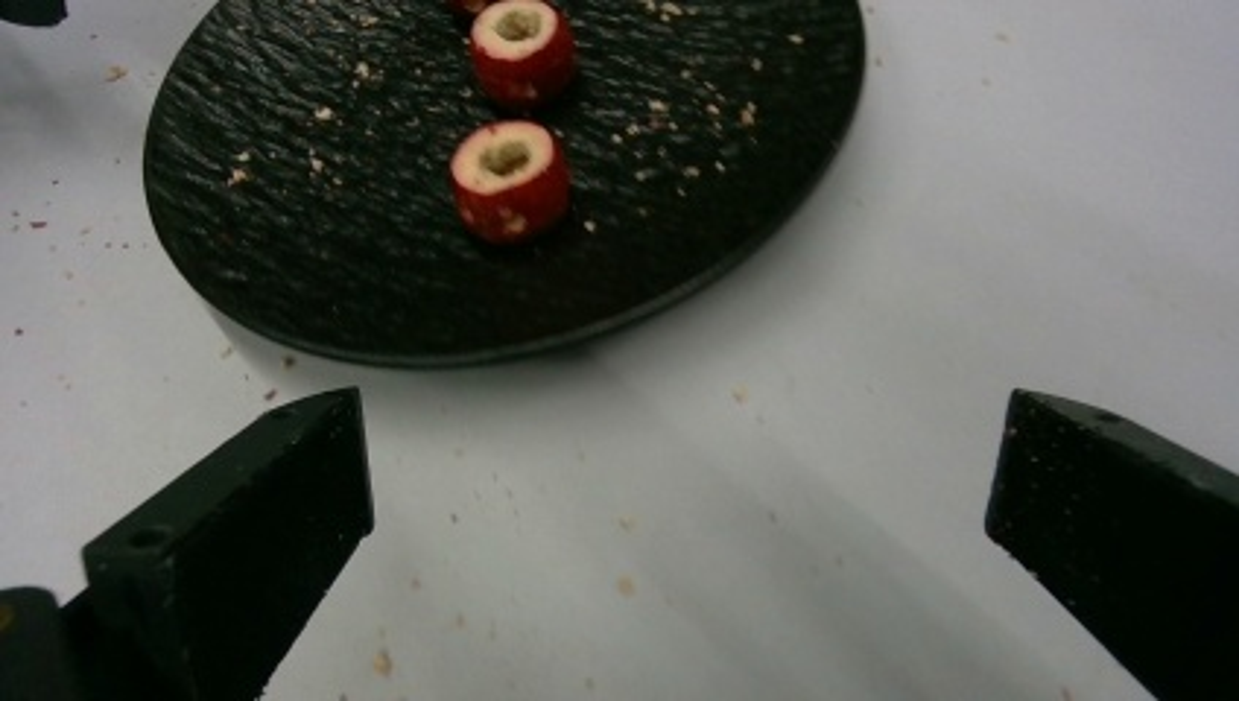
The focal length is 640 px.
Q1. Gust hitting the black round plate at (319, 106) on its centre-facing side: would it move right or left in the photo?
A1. left

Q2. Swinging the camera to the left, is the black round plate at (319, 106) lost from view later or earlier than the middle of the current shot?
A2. later

